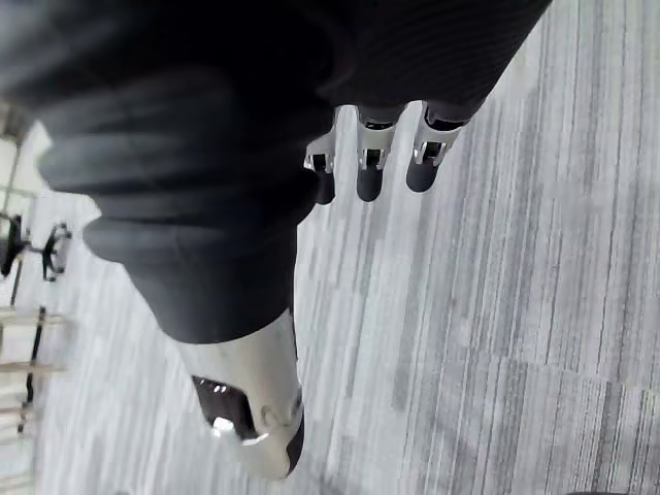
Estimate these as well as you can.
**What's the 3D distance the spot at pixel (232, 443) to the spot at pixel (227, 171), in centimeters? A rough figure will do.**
It comes to 6 centimeters.

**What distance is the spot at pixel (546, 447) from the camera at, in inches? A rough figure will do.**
Close to 19 inches.

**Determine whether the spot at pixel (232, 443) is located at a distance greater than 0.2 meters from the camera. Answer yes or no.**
No

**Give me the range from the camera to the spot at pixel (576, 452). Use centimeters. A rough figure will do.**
That's 45 centimeters.

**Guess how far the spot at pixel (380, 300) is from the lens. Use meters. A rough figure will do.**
Around 0.72 meters.

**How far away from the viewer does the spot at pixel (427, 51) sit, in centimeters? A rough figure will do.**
Close to 7 centimeters.

